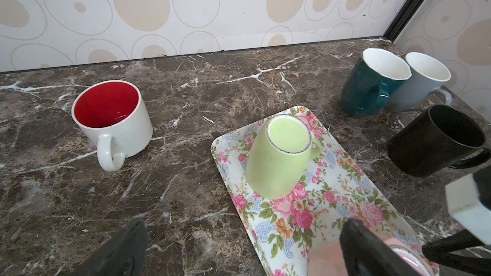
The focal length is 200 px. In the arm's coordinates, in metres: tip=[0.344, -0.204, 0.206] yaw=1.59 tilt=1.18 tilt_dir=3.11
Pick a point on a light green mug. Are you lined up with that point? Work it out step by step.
Light green mug: at (277, 162)
Going straight down, the gripper lands at: (222, 273)
Offset right in the picture ≈ 0.055 m
Offset up in the picture ≈ 0.092 m
Picture right, in the arm's axes = (cos(yaw), sin(yaw)) = (cos(1.59), sin(1.59)) = (-0.019, 1.000)
Picture up, in the arm's axes = (-sin(yaw), cos(yaw)) = (-1.000, -0.019)
Move = offset right × picture right + offset up × picture up = 0.055 × (-0.019, 1.000) + 0.092 × (-1.000, -0.019) = (-0.093, 0.053) m
Goal = tip + move = (0.344, -0.204) + (-0.093, 0.053) = (0.251, -0.151) m
Length of the move = √((-0.093)² + 0.053²) = 0.107 m
Lined up (within 0.02 m)? 0.107 ≥ 0.02, so no
